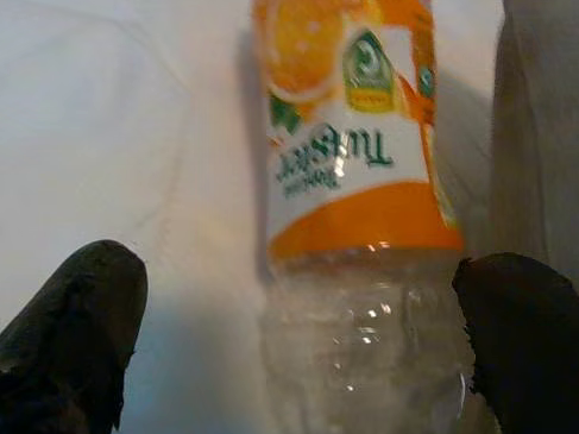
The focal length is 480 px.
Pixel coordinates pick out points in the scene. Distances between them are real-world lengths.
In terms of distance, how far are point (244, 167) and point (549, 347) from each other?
11.5 cm

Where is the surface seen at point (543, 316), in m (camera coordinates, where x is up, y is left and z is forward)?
(-0.016, -0.040, 0.078)

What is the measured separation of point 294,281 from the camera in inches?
5.53

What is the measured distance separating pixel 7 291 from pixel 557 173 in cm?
14.5

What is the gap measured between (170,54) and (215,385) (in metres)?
0.117

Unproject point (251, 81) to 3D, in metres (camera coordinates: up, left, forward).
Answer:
(0.051, 0.014, 0.181)

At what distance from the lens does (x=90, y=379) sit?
6.7cm

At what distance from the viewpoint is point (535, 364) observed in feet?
0.252

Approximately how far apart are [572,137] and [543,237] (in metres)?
0.023

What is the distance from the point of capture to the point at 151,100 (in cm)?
16.7

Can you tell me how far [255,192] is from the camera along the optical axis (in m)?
0.166

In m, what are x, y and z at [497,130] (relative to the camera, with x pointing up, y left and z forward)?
(0.022, -0.054, 0.128)

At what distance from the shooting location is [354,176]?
0.418ft

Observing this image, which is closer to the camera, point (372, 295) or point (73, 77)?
point (372, 295)

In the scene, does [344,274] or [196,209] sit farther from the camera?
[196,209]

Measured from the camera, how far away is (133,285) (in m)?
0.089

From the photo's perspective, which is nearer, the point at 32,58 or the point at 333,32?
the point at 333,32

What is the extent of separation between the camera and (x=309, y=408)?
0.137 meters

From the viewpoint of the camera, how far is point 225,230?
15.8 cm

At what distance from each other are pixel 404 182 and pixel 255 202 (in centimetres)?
5.6

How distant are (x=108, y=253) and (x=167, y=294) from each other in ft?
0.198
